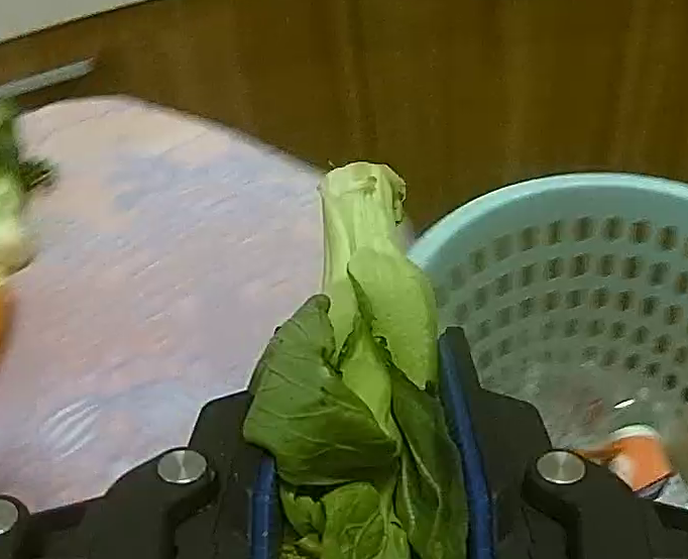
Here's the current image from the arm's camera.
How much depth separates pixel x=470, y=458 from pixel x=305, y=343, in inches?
0.9 in
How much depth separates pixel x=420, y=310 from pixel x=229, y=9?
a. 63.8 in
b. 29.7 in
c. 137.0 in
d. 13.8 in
d.
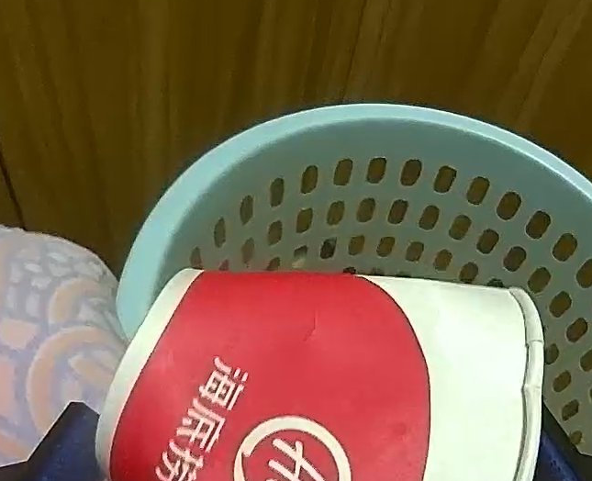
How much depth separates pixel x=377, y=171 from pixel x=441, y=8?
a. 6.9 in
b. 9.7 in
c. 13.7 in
b.
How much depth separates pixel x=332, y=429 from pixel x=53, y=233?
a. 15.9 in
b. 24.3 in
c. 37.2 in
a.
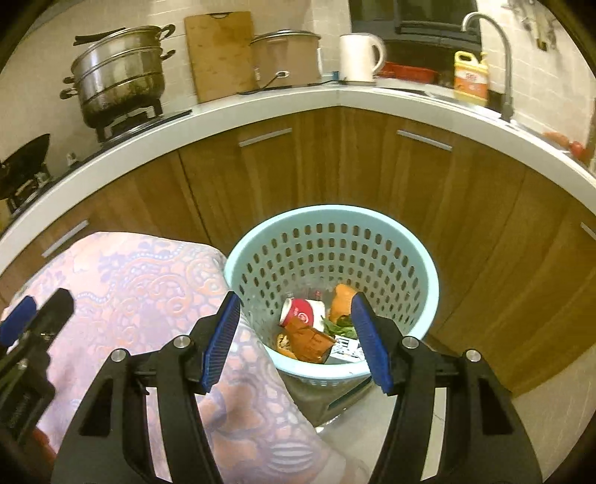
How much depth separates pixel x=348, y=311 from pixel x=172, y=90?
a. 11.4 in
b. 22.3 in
a.
